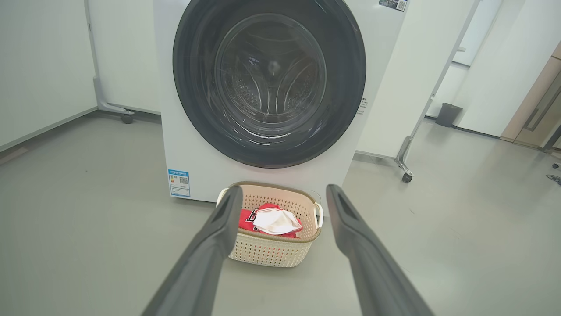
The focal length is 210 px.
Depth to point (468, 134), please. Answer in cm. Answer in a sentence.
Point (468, 134) has a depth from the camera of 284.8 centimetres.
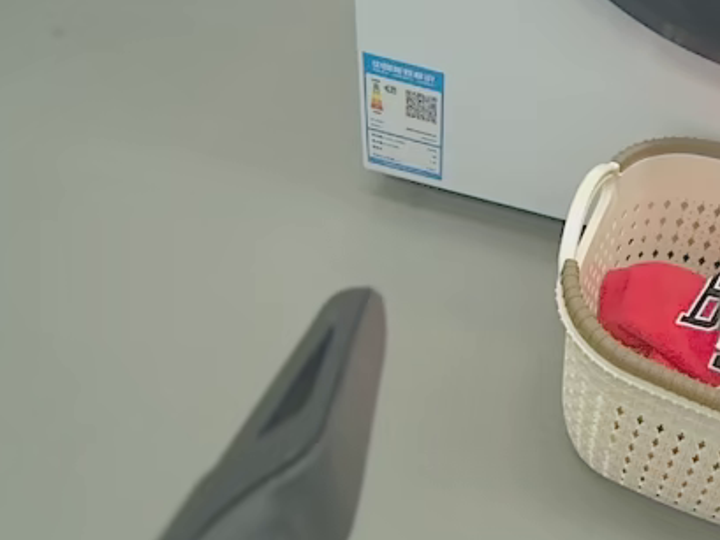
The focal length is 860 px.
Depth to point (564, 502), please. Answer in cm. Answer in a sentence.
Point (564, 502) has a depth from the camera of 52.0 centimetres.
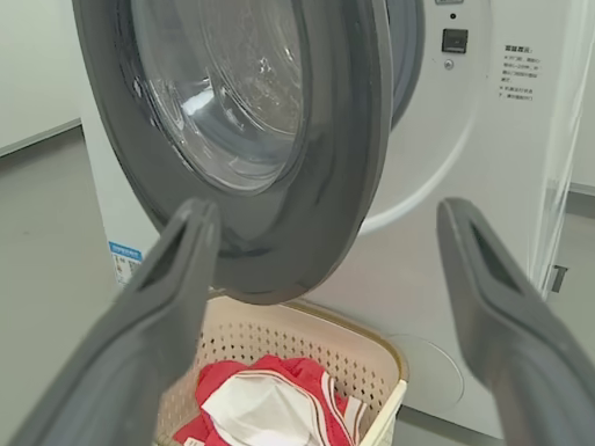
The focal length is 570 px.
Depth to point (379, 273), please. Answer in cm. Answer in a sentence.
Point (379, 273) has a depth from the camera of 60.1 centimetres.
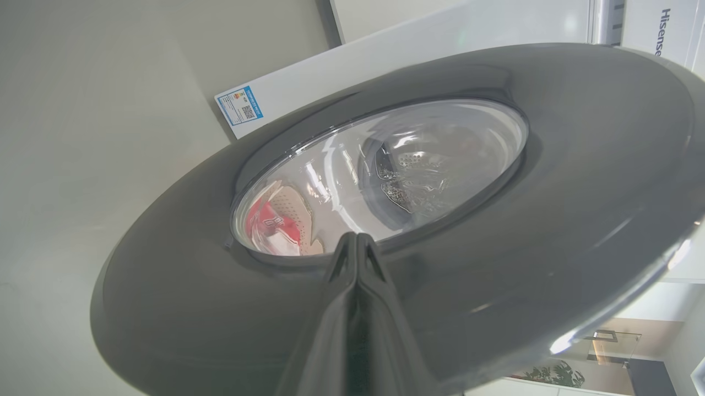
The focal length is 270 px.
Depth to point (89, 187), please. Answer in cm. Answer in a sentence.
Point (89, 187) has a depth from the camera of 40.5 centimetres.
